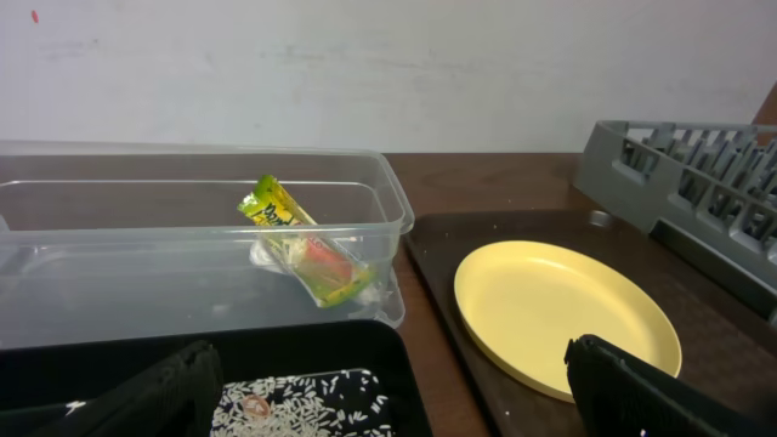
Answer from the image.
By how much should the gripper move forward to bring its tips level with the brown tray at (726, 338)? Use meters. The brown tray at (726, 338): 0.199 meters.
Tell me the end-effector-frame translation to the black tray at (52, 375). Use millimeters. The hand-frame displacement from the fingertips to the black tray at (52, 375) is 197 millimeters to the left, 110 millimeters down and 93 millimeters forward.
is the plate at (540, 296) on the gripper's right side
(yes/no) yes
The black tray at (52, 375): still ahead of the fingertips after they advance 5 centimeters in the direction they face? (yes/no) yes
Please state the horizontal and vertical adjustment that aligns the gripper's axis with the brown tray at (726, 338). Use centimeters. It's 30.2 centimeters to the right and 17.9 centimeters down in the gripper's frame.
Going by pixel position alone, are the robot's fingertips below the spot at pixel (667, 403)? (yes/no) No.
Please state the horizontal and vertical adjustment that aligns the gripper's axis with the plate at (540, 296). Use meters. To line the gripper up with the plate at (540, 296) in its own frame, it should move 0.140 meters to the right and 0.155 meters down.
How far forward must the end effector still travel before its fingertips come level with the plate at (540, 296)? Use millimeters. 228 millimeters along the approach axis.
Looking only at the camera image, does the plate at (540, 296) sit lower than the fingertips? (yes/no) No.
